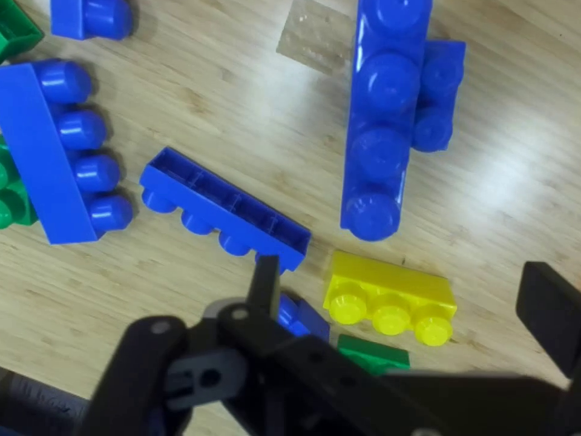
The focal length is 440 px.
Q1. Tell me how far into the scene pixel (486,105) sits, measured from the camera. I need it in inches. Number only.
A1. 11.4

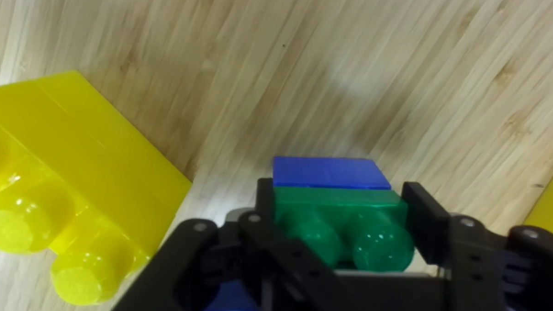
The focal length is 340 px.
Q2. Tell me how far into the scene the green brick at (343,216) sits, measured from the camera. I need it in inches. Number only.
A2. 5.8

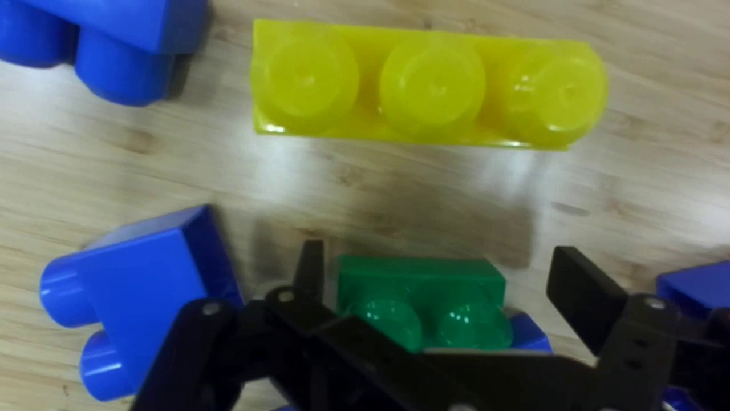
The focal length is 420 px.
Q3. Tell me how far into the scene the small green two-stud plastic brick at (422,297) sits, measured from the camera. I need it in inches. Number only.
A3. 5.9

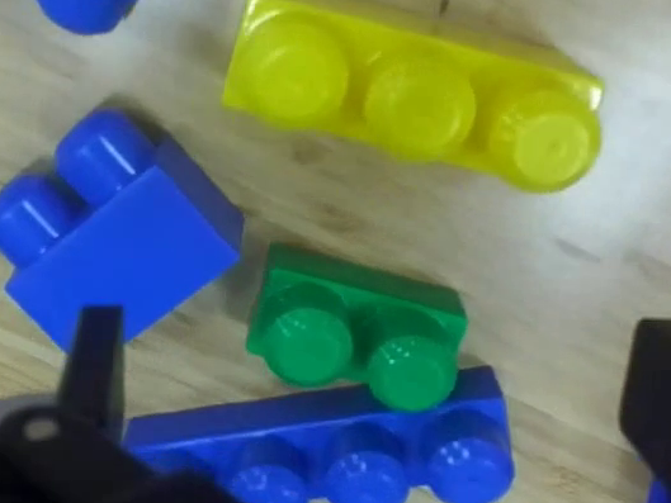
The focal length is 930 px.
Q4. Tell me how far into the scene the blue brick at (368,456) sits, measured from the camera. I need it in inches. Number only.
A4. 11.5

